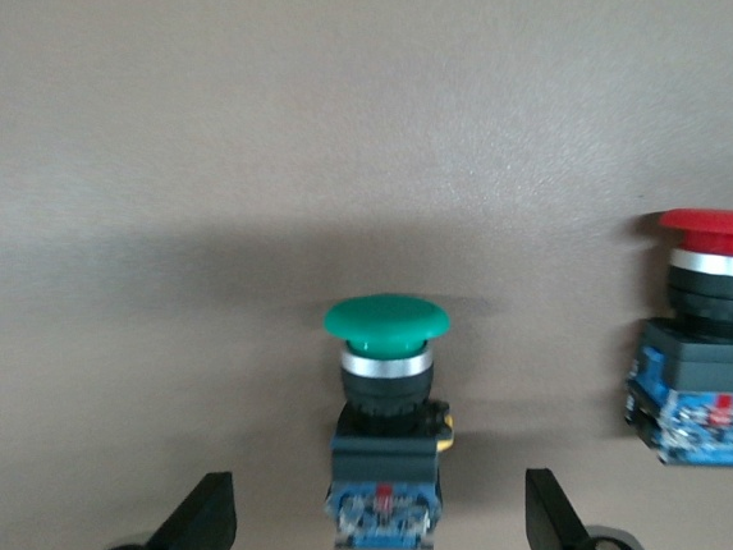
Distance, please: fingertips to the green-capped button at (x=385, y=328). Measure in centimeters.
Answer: Roughly 5.6 centimeters.
